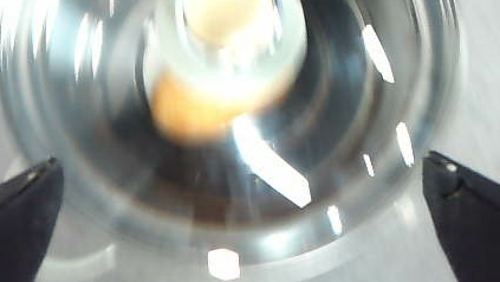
<question>If the orange-brown potato at (x=189, y=115) and the lid at (x=70, y=17) swapped places, on which side of the orange-brown potato at (x=189, y=115) would the lid at (x=70, y=17) then be in the image, left or right?</question>
<answer>right</answer>
<question>To shift a zoomed-in viewing window from the knob at (x=225, y=33) over to the lid at (x=70, y=17), would the window move left or right?</question>
<answer>left</answer>
<question>Viewing this photo on a small screen that starts at the top and scrolls down, which of the lid at (x=70, y=17) or the orange-brown potato at (x=189, y=115) comes into view last?</question>
<answer>the orange-brown potato</answer>
